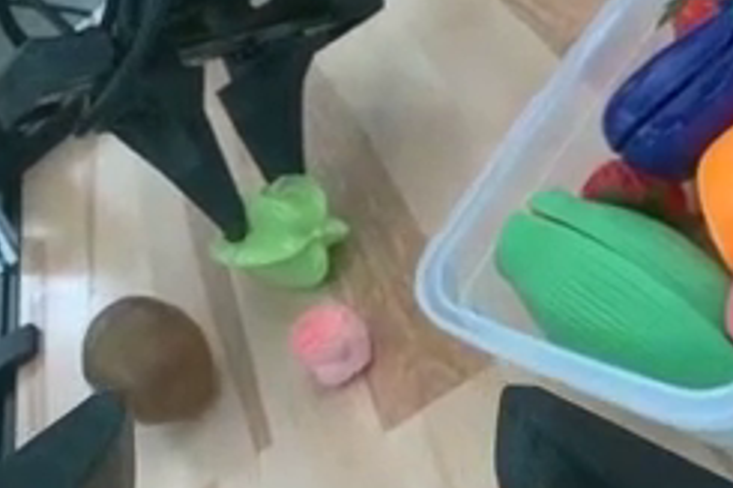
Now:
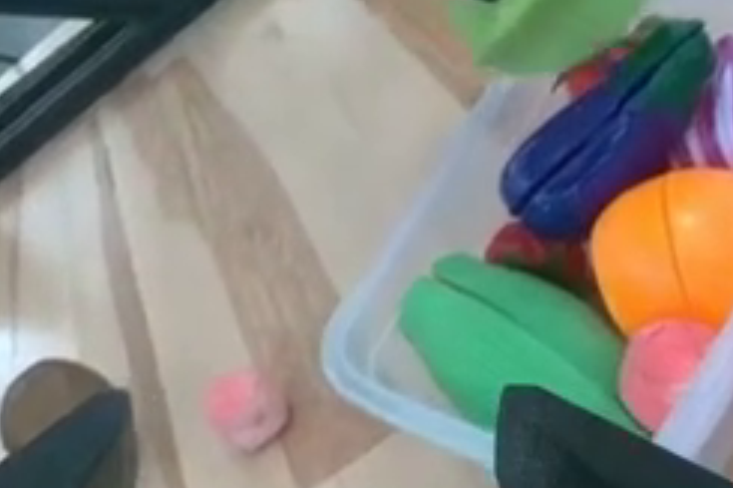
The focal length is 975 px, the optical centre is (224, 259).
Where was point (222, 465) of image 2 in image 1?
[305, 400]
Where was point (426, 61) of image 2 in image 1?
[515, 9]
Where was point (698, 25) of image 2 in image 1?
out of view
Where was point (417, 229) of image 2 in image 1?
[515, 165]
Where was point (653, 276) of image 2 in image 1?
out of view
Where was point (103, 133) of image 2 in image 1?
hidden
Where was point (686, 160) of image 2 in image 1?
out of view
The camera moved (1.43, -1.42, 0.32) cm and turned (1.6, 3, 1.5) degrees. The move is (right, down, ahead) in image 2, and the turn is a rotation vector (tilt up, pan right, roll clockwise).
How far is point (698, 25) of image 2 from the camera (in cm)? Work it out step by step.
Same point in image 1: out of view, so can't triangulate
Depth ≈ 27.7 cm
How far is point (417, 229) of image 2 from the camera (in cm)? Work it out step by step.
Same point in image 1: (515, 165)
Lens distortion: small
Without the rotation = (515, 165) rotated by (-1.6, -3, -1.5) degrees = (457, 187)
Disparity in y = 187 - 229 = -42 px
Pixels from centre = 187 - 259 = -72 px
Depth = (focal length · move down - pixels from centre · move ahead) / disparity = (975 · (-1.42) - (-72) · 0.32) / (-42) = (-1384.5 - (-23.04)) / (-42) = -1361.46 / (-42) = 32.4 cm
